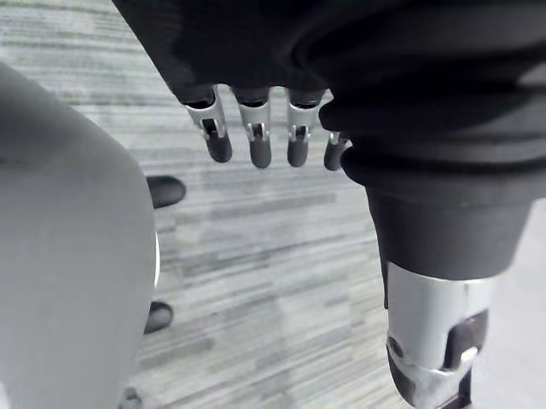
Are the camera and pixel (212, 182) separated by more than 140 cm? no
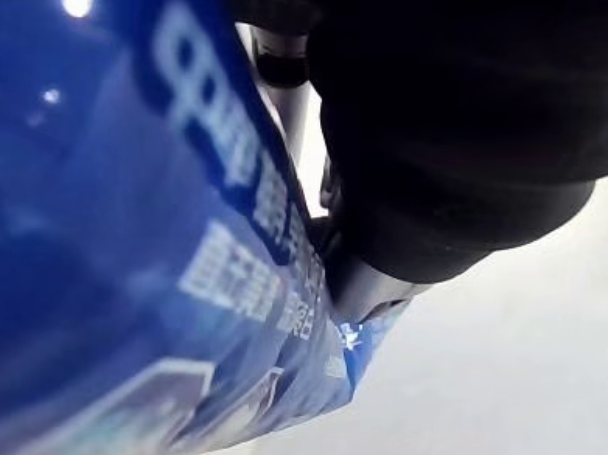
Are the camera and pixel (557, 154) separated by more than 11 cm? no
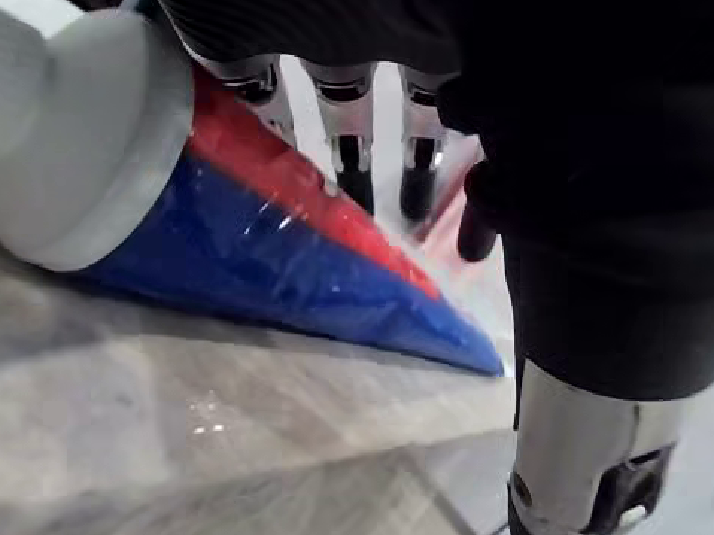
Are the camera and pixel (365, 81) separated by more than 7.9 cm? yes
